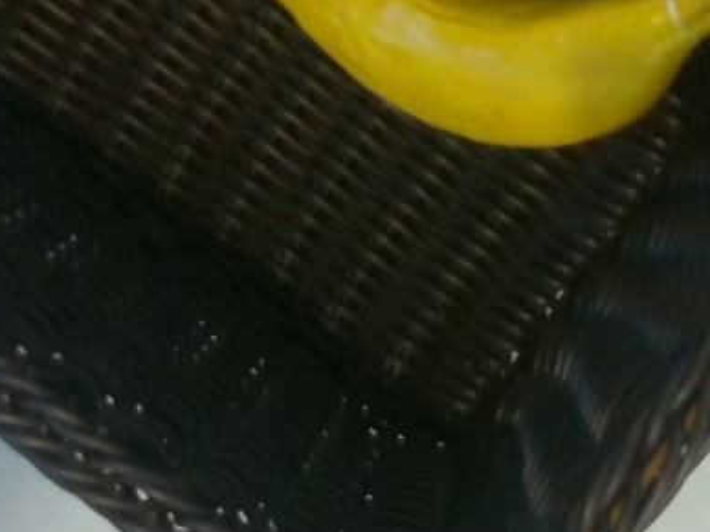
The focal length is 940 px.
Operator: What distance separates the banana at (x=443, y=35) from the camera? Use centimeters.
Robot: The camera is 24.8 cm from the banana at (x=443, y=35).
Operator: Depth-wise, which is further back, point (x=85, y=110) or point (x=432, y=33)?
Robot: Point (x=85, y=110), it's more distant.
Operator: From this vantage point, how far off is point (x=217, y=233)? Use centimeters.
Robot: I'd say 31.6 cm.
